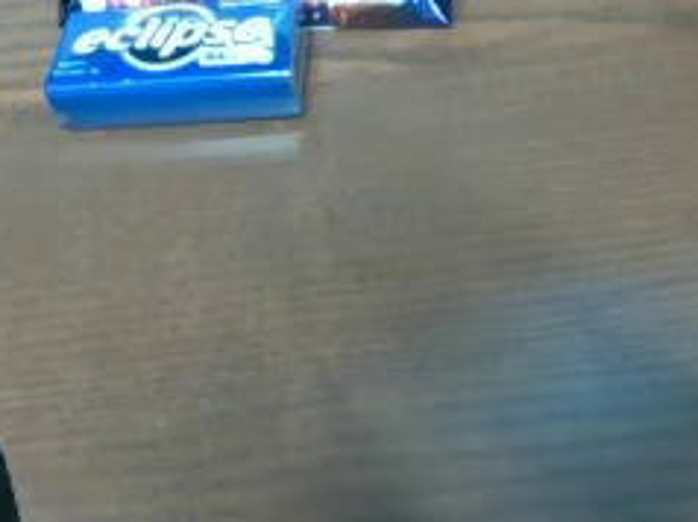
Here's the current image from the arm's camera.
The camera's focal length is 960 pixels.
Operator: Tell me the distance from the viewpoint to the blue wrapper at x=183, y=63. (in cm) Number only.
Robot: 29.7
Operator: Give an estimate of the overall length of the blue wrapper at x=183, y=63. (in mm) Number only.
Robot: 80
